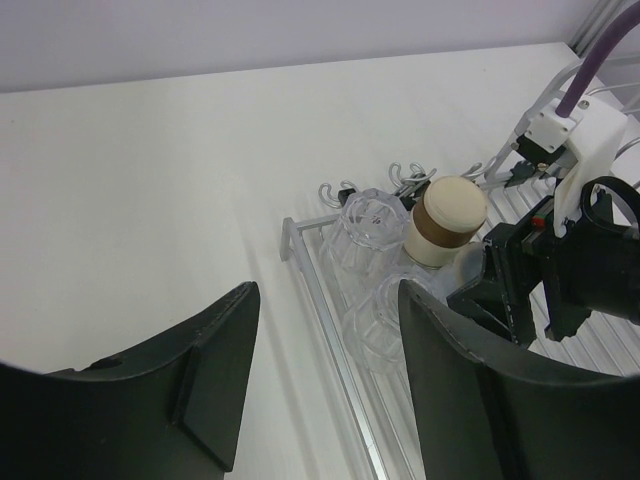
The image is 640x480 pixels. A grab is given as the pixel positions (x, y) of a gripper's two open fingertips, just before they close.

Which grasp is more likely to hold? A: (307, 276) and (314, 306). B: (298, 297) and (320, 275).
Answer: B

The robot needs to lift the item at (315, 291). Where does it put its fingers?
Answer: [[305, 314], [324, 288]]

